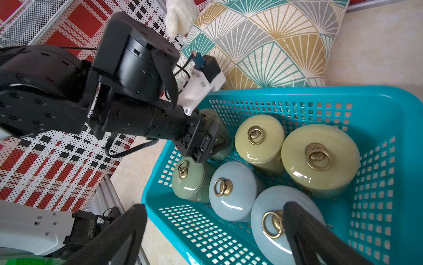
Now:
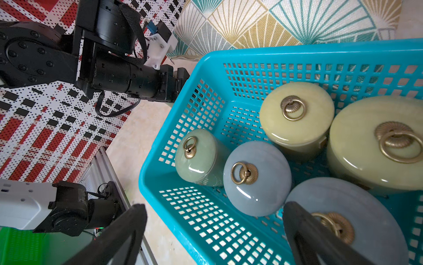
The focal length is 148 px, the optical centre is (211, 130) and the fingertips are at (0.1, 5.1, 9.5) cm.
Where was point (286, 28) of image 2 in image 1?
[249, 77]
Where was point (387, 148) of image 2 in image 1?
[311, 161]
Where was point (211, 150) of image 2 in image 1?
[199, 171]
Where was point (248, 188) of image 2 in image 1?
[226, 198]
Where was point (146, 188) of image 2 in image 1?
[148, 207]
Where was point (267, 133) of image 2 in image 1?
[240, 155]
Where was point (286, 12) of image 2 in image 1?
[247, 66]
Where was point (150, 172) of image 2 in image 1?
[151, 193]
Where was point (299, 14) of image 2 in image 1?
[256, 68]
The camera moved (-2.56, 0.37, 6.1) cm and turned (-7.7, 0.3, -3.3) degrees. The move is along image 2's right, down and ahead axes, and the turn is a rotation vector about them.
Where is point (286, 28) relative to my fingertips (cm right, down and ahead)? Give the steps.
Same point in image 1: (249, 77)
Lens distortion: small
With the camera's turn undone = (249, 77) rotated by (7.7, -0.3, 3.3) degrees = (254, 56)
Disparity in x = 254 − 286 = -32 px
Pixels from centre = 254 − 211 = 43 px
Depth = (focal length × move right − pixels from centre × move ahead) / disparity = (148 × (-2.56) − 43 × 6.1) / (-32) = (-378.88 − 262.3) / (-32) = -641.18 / (-32) = 20.0 cm
Right of the camera ≈ 10.1 cm
Down from the camera ≈ -12.9 cm
From the fingertips = (right, down, depth) − fingertips = (10.1, -12.9, 20.0) − (0.1, 5.1, 9.5) = (10.0, -18.0, 10.5) cm
Is that point where the fingertips would close? no
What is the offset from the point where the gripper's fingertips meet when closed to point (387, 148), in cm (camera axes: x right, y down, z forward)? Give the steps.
Same point in image 1: (311, 161)
Lens distortion: small
With the camera's turn undone = (311, 161) rotated by (7.7, -0.3, 3.3) degrees = (306, 146)
Disparity in x = 306 − 387 = -81 px
Pixels from centre = 306 − 211 = 95 px
Depth = (focal length × move right − pixels from centre × move ahead) / disparity = (148 × (-2.56) − 95 × 6.1) / (-81) = (-378.88 − 579.5) / (-81) = -958.38 / (-81) = 11.8 cm
Right of the camera ≈ 14.1 cm
Down from the camera ≈ 1.3 cm
From the fingertips = (right, down, depth) − fingertips = (14.1, 1.3, 11.8) − (0.1, 5.1, 9.5) = (14.0, -3.8, 2.3) cm
Is that point where the fingertips would close? no
